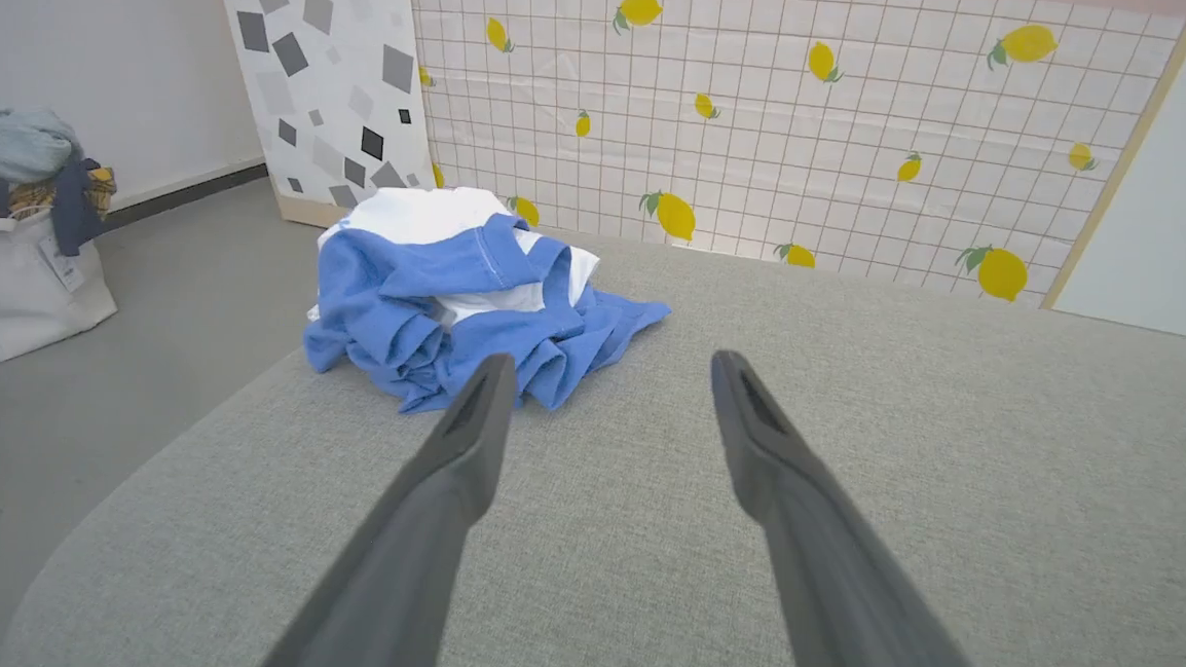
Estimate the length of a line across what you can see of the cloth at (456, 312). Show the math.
True span ≈ 23.1 cm
Edge pixels: (320, 315), (668, 308)
Span in the image = sqrt((668 - 320)^2 + (315 - 308)^2) = 348 px
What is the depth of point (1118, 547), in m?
0.224
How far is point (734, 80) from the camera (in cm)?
84.7
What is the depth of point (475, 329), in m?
0.288
